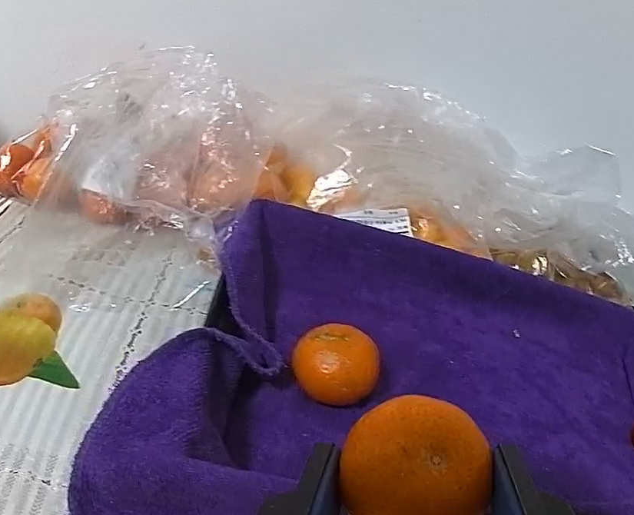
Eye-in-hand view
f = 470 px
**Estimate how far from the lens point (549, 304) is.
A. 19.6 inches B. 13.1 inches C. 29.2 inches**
B.

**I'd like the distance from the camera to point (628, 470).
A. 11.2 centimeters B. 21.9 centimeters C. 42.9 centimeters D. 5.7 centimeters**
B.

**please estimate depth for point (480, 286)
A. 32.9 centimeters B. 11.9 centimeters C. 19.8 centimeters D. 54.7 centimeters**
A.

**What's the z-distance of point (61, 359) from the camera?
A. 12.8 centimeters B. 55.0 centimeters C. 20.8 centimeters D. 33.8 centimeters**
C.

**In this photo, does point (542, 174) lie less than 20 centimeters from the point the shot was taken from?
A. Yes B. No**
B.

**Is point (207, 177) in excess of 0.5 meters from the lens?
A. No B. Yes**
A.

